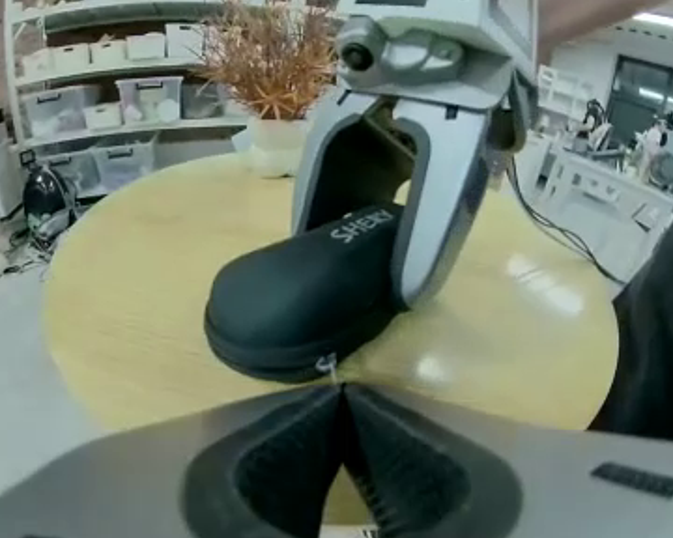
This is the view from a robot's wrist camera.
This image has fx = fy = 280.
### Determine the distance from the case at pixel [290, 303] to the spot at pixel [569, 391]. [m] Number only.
0.151

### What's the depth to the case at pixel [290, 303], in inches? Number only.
4.5

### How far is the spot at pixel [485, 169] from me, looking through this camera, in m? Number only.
0.116

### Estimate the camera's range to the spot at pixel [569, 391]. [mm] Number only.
119

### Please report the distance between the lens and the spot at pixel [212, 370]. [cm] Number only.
12.7

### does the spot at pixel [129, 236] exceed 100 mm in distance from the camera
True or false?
true

